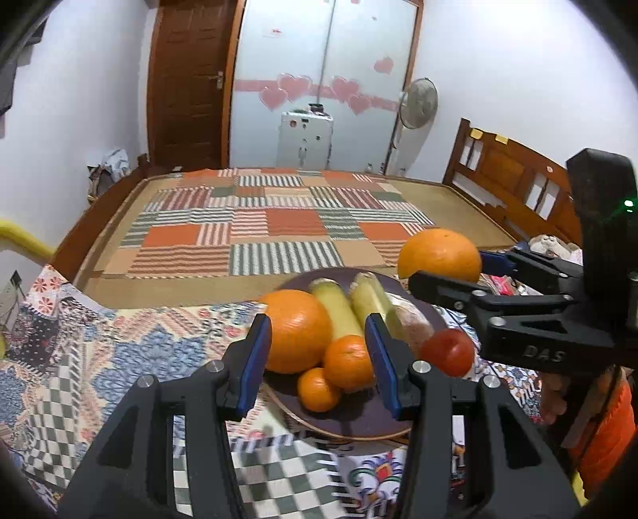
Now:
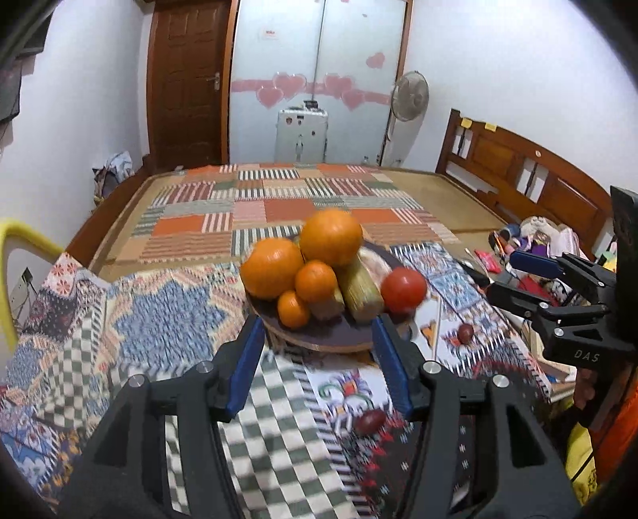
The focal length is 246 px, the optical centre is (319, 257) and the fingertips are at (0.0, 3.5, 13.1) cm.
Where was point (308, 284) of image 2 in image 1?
[342, 368]
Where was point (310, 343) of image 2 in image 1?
[338, 432]
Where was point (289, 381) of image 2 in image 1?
[313, 469]
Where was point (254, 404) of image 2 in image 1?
[273, 496]
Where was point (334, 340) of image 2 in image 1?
[366, 422]
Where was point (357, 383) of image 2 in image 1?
[392, 466]
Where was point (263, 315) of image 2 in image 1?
[279, 392]
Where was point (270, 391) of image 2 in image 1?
[291, 479]
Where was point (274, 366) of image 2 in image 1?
[294, 451]
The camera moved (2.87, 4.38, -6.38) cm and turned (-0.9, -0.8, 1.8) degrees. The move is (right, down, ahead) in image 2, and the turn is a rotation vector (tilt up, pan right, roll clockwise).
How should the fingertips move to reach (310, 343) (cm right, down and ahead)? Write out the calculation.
In image 1: (338, 432)
Lens distortion: too large to triangulate
Depth ≈ 20.1 cm
Right of the camera ≈ -0.8 cm
Down from the camera ≈ 7.4 cm
From the fingertips = (right, down, depth) - fingertips = (-0.8, 7.4, 20.1) - (0.0, 3.5, 13.1) = (-0.8, 3.9, 7.0) cm
Is that point where the fingertips would close? no
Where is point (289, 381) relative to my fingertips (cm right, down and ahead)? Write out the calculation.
In image 1: (313, 469)
Lens distortion: too large to triangulate
Depth ≈ 19.6 cm
Right of the camera ≈ -2.7 cm
Down from the camera ≈ 11.0 cm
From the fingertips = (right, down, depth) - fingertips = (-2.7, 11.0, 19.6) - (0.0, 3.5, 13.1) = (-2.7, 7.5, 6.5) cm
Is that point where the fingertips would close? no
